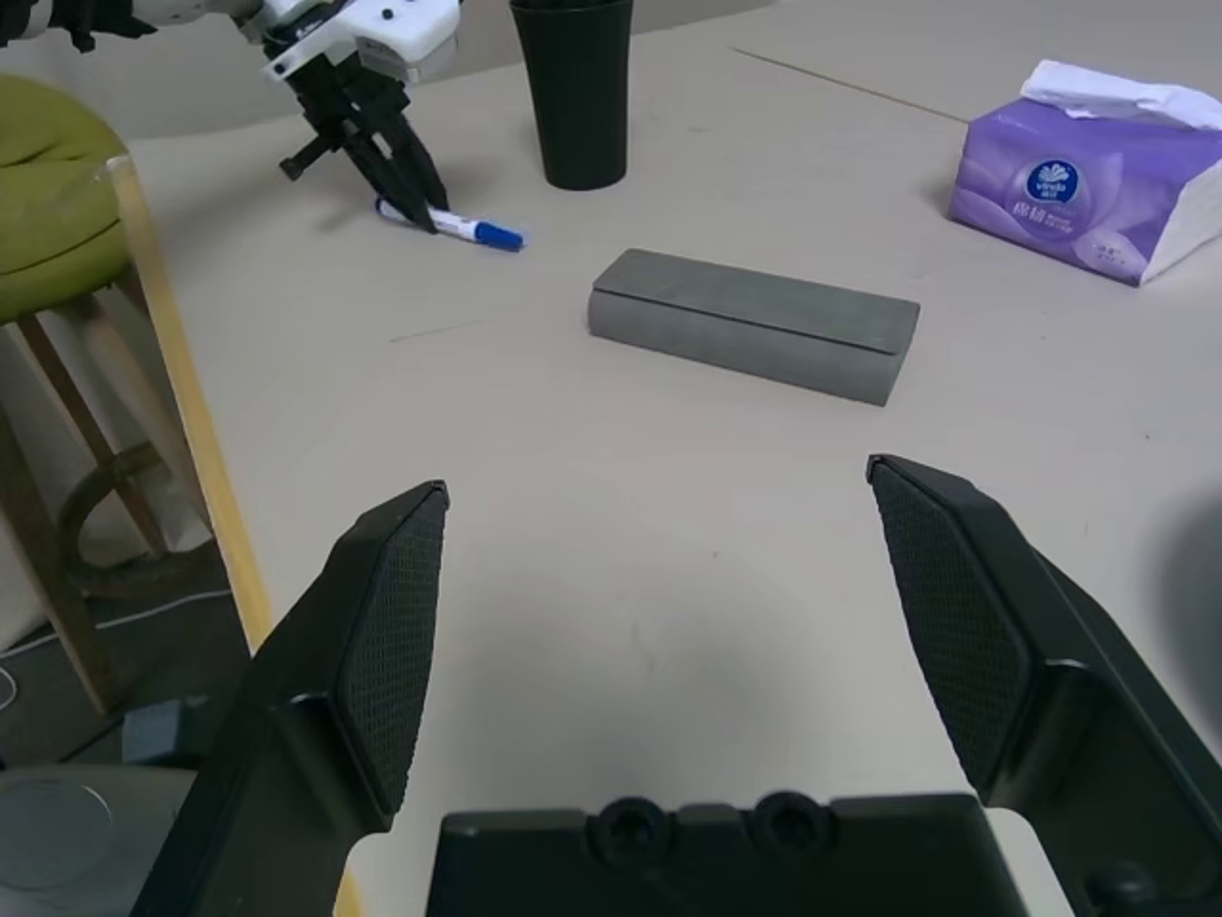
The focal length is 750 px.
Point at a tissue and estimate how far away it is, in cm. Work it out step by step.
Location: (1110, 195)
Edge pixels: (1067, 260), (1121, 105)
Apparent size = √((1121 − 1067)² + (260 − 105)²) = 164 px
Actual size ≈ 8.8 cm
Distance = focal length × actual size / apparent size = 750 × 8.8 / 164 = 40.2 cm
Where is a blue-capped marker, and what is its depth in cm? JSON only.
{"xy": [478, 230], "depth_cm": 48.8}
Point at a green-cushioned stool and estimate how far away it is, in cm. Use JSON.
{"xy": [62, 234], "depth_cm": 72.5}
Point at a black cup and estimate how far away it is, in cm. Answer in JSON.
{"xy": [575, 42], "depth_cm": 47.5}
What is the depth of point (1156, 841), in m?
0.068
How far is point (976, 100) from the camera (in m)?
0.633
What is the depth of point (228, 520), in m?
0.316
